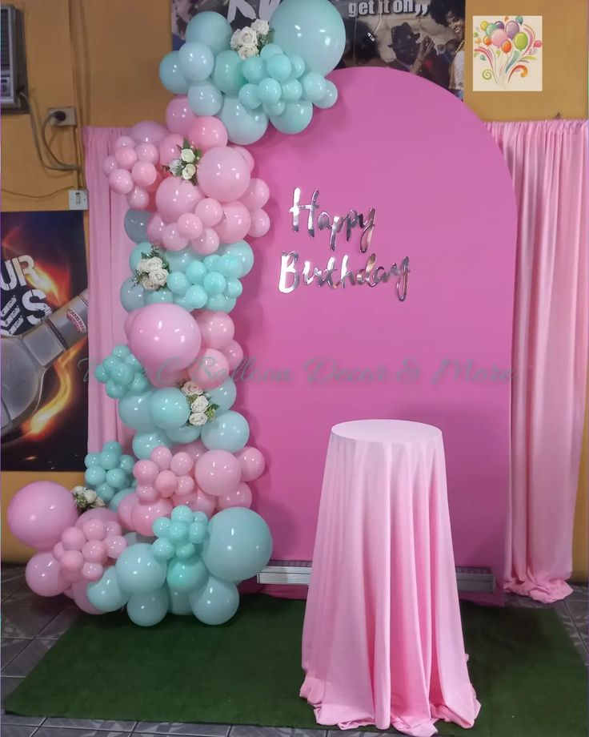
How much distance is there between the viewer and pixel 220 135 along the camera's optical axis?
274 centimetres

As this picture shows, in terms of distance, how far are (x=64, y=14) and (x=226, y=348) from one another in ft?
5.93

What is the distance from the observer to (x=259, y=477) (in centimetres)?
320

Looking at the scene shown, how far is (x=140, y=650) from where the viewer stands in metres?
2.75

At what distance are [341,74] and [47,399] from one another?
211 cm

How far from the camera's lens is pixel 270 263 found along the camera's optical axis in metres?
3.07

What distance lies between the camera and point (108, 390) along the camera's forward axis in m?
2.91

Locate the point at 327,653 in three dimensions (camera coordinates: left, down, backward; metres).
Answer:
(-0.11, 0.95, -2.34)

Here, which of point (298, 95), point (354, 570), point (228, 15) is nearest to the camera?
point (354, 570)

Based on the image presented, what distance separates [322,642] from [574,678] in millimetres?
972

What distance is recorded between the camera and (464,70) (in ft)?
10.3

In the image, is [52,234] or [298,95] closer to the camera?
[298,95]

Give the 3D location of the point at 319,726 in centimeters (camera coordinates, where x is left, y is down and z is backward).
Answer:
(-8, 117, -228)

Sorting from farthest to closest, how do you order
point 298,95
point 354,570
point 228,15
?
point 228,15 > point 298,95 > point 354,570

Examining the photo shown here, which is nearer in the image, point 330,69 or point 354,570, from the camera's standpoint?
point 354,570

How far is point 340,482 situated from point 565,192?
179 centimetres

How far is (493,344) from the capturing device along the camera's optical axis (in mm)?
3021

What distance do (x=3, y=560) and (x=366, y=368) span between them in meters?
2.17

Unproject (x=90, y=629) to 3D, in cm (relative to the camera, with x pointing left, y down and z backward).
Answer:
(86, 110, -294)

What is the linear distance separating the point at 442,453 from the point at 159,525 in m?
1.14

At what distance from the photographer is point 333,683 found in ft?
7.52

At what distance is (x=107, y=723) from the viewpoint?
91.6 inches
